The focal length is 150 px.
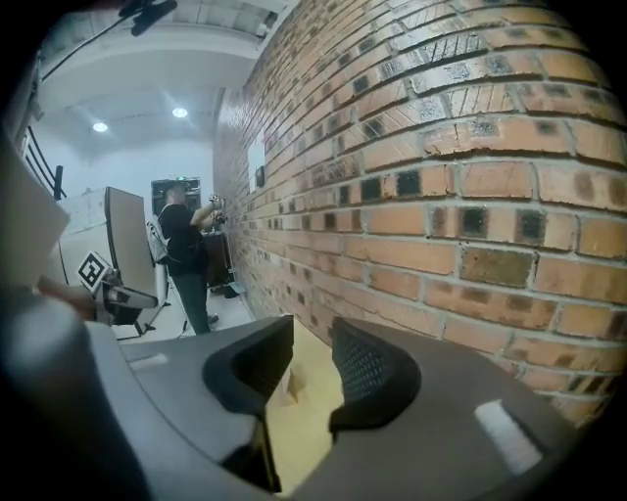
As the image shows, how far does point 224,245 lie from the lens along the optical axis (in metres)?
2.389

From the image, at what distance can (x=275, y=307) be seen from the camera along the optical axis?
843mm

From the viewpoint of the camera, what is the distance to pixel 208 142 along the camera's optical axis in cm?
377.7

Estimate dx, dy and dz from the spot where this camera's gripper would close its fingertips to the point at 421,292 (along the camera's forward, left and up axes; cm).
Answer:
(11.5, -19.7, -3.0)

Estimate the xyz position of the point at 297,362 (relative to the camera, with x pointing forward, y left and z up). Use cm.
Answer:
(40.7, 5.6, -38.5)

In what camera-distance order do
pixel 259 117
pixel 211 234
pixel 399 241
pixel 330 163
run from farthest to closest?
pixel 211 234, pixel 259 117, pixel 330 163, pixel 399 241

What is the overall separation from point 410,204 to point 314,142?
1.015 feet

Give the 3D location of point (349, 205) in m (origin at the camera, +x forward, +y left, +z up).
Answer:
(0.319, -0.078, 0.088)

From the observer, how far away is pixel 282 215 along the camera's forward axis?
0.576m

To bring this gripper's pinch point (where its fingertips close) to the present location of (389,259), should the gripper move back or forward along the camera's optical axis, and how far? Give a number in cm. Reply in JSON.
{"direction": "forward", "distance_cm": 15.9}

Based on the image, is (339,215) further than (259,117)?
No

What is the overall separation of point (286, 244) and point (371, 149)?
0.449m

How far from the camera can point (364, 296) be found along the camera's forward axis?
0.324 metres

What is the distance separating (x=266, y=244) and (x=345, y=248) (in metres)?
0.528

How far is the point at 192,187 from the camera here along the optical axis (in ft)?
12.838

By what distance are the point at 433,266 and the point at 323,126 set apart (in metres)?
0.406

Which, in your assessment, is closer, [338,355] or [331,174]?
[338,355]

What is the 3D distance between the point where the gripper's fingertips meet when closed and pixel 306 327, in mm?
561

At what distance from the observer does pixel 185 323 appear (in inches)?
57.81

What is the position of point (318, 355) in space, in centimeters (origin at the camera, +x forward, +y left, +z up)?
(43.3, -1.5, -37.7)

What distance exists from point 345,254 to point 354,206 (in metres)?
0.116

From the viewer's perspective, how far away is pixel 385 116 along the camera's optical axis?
208mm

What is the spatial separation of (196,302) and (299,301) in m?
1.294

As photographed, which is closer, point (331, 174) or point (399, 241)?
point (399, 241)

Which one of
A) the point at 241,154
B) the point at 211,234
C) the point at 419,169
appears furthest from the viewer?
the point at 211,234

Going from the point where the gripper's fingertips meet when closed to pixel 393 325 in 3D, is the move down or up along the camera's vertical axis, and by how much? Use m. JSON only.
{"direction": "down", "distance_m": 0.120}

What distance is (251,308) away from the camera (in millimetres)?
1551
